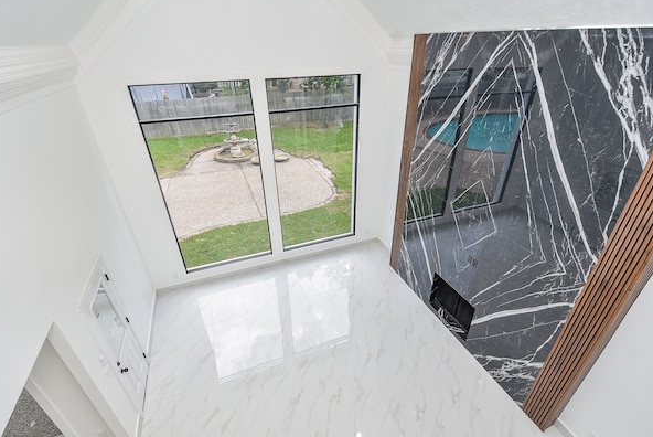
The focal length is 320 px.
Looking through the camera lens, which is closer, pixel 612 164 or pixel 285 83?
pixel 612 164

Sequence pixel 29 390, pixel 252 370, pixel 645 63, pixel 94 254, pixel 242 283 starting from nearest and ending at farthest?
pixel 645 63 → pixel 29 390 → pixel 94 254 → pixel 252 370 → pixel 242 283

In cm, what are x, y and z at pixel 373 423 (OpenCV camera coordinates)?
(45, 198, 303)

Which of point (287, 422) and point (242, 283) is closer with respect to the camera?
point (287, 422)

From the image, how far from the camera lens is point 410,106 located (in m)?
3.91

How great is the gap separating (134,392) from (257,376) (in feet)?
3.91

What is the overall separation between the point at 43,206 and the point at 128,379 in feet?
6.07

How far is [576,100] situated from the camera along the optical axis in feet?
6.98

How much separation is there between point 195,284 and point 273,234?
139cm

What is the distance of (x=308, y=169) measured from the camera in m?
5.54

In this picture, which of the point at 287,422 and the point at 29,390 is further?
the point at 287,422

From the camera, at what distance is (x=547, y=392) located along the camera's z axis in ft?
9.14

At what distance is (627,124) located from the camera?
189 centimetres

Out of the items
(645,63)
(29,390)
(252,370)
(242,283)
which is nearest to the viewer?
(645,63)

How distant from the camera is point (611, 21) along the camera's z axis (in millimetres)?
1895

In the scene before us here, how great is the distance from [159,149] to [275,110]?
152 cm

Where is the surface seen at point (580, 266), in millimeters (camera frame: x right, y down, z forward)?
(1877, 355, 2326)

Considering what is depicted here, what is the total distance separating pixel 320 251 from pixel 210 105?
2819mm

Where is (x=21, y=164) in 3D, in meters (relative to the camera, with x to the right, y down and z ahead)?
(-1.90, -0.33, 1.98)

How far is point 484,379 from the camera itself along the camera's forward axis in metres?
3.39

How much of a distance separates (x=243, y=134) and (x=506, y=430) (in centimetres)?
440

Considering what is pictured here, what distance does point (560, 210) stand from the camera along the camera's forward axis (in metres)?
2.39

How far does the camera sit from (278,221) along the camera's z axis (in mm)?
4842
